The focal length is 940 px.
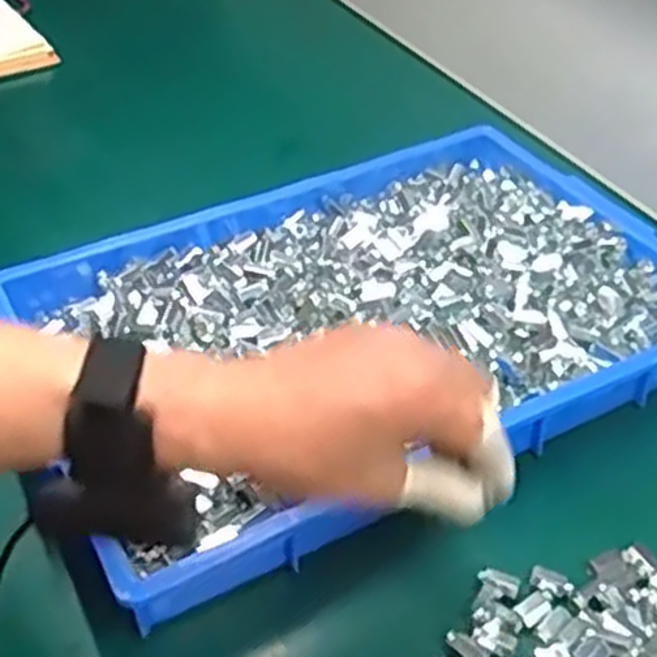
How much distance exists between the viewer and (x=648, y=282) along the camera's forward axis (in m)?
0.64

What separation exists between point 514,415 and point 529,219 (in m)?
0.20

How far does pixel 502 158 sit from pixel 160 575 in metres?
0.46

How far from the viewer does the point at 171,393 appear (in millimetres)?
382

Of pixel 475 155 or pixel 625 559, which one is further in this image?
pixel 475 155

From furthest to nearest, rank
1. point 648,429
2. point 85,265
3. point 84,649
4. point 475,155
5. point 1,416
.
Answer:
1. point 475,155
2. point 85,265
3. point 648,429
4. point 84,649
5. point 1,416

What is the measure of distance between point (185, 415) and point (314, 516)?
0.14m

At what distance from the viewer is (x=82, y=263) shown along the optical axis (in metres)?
0.65

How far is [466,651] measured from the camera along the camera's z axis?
462 millimetres

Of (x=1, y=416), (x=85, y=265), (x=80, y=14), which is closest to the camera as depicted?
(x=1, y=416)

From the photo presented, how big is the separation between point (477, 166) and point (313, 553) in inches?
14.62

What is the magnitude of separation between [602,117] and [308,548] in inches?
18.62

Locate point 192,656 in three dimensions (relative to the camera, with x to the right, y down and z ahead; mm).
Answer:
(-69, 166, 486)

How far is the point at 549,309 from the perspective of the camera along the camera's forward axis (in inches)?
23.80

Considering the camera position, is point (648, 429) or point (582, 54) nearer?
point (648, 429)

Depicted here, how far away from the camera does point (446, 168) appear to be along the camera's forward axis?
2.441 feet

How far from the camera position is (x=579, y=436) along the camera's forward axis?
0.58m

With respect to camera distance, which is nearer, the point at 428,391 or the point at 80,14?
the point at 428,391

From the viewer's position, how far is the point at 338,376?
1.294 ft

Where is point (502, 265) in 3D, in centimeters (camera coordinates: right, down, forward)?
(11.6, -4.2, 62.5)

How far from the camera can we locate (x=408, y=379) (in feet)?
1.29

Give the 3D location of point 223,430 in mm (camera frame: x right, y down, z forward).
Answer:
(-42, 41, 382)

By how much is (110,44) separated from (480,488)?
2.463 feet
